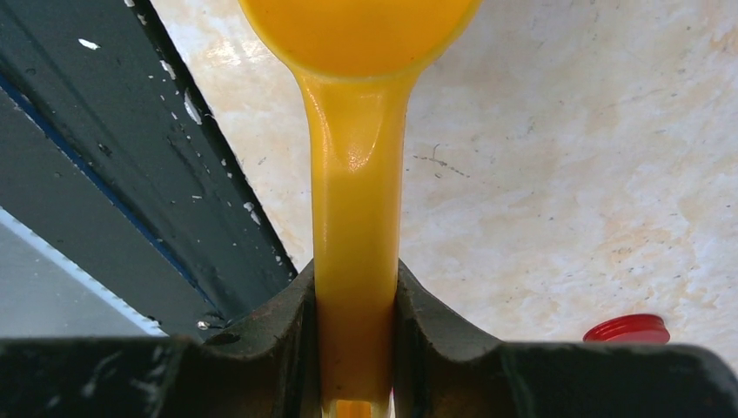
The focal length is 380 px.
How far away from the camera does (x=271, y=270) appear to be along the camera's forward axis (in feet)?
0.778

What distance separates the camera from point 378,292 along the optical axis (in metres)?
0.099

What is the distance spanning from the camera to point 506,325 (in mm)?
309

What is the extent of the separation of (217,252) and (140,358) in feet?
0.662

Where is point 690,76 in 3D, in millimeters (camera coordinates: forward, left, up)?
(154, -133, 56)

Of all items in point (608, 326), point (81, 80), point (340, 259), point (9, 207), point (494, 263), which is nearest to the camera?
point (340, 259)

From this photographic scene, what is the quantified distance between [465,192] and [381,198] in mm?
115

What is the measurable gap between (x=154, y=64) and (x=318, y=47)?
9.4 cm

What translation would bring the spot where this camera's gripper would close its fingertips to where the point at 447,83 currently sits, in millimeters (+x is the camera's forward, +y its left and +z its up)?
(4, -36, 73)

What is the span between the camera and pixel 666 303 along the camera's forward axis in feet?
0.963

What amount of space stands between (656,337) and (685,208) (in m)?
0.151

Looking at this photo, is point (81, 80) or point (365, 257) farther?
point (81, 80)

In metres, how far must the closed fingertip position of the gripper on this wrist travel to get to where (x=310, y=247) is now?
0.082

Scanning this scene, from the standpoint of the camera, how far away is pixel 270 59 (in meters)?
0.143

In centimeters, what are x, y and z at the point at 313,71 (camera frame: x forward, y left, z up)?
(8.3, 1.2, 3.1)

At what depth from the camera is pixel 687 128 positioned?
0.567 ft

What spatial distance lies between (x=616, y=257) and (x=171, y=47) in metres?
0.275

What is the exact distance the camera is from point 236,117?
16.0 cm

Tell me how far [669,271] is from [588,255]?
0.071 m

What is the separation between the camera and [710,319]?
1.038ft

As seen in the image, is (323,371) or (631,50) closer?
(323,371)

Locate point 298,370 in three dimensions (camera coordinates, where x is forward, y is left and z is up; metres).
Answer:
(0.075, 0.014, -0.032)

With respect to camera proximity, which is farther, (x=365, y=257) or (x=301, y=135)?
(x=301, y=135)

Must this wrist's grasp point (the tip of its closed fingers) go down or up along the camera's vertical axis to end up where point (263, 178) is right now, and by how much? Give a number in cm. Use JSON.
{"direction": "up", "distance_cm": 3.7}

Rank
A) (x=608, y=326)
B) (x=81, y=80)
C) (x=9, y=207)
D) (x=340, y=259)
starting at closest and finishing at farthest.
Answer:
(x=340, y=259) → (x=81, y=80) → (x=9, y=207) → (x=608, y=326)

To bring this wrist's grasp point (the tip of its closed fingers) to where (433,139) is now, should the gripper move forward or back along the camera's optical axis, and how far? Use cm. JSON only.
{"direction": "forward", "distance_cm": 2.4}

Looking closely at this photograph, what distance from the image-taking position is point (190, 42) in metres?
0.137
